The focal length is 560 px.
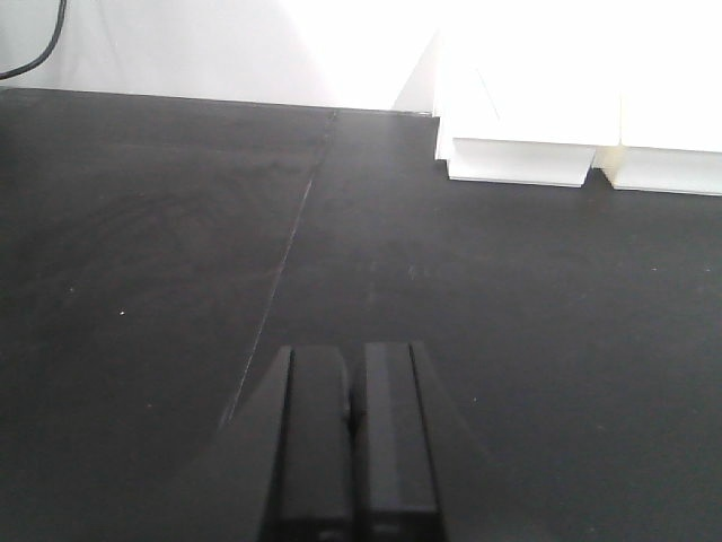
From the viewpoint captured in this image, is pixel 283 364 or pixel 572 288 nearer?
pixel 283 364

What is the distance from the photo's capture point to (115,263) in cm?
41.3

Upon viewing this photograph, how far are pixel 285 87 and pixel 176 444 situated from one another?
0.557m

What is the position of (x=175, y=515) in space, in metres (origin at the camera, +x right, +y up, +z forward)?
(-0.020, -0.031, 0.065)

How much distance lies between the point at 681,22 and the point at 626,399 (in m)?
0.538

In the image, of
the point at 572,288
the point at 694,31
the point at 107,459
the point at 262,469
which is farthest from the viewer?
the point at 694,31

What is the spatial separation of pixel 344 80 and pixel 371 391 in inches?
26.76

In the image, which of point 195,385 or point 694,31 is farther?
point 694,31

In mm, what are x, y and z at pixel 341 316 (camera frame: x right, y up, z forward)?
(-4, -48, 370)

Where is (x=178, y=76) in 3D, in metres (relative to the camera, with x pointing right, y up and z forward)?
(-0.226, 0.226, 0.747)

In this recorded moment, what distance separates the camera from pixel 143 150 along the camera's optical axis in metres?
0.593

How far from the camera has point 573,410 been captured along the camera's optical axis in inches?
12.17

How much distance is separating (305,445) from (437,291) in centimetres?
32.0

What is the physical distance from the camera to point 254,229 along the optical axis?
0.461 metres

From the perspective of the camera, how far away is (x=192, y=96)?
2.486 feet

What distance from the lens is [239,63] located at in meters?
0.731

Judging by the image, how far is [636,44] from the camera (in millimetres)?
666

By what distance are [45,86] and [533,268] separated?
69.1 centimetres

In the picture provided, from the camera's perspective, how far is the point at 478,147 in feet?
1.729

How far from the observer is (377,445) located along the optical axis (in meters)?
0.082

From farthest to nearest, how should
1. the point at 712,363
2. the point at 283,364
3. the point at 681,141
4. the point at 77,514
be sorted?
1. the point at 681,141
2. the point at 712,363
3. the point at 77,514
4. the point at 283,364

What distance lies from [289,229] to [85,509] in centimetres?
26.0

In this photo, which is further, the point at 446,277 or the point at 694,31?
the point at 694,31
